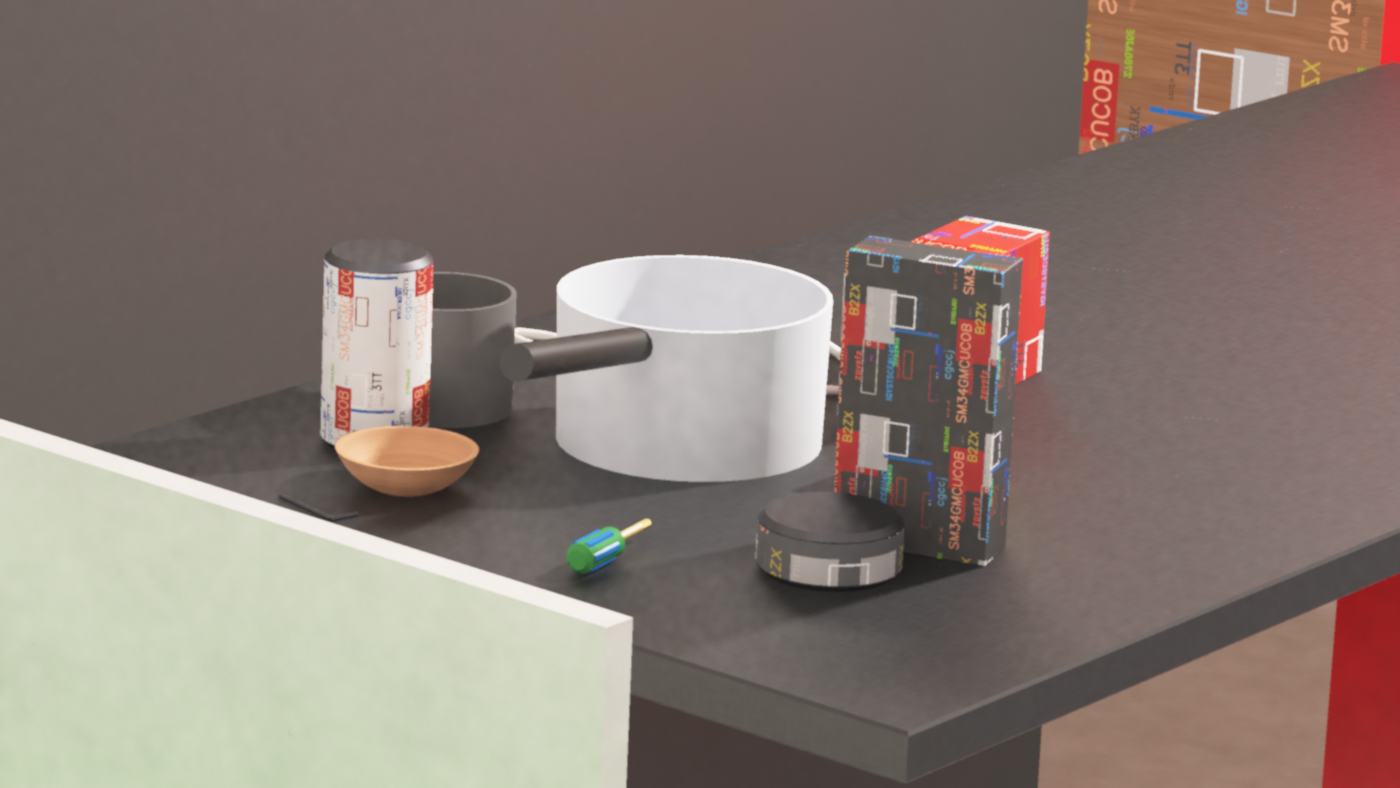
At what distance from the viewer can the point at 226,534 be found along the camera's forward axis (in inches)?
111.83

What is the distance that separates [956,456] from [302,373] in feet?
2.951

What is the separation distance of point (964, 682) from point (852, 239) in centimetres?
90.3

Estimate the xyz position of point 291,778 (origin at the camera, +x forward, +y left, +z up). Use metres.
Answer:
(2.847, 0.212, -0.199)

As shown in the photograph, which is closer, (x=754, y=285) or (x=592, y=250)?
(x=754, y=285)

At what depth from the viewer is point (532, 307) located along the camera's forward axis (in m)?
4.163

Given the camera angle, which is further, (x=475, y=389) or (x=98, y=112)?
(x=98, y=112)

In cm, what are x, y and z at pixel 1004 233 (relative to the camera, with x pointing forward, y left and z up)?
(354.4, -19.7, 10.4)

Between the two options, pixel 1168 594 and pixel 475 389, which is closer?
pixel 1168 594

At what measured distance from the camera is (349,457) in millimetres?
3268

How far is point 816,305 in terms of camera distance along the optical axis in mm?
3412

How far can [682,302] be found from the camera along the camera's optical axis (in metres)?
3.466

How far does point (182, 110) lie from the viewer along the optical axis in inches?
150.06

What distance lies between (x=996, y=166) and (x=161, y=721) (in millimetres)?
1826

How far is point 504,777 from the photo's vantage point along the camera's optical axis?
108.23 inches

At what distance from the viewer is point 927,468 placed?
10.486ft

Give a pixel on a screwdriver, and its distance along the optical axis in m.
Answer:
(600,547), 3.157 m

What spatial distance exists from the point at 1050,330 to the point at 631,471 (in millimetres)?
446
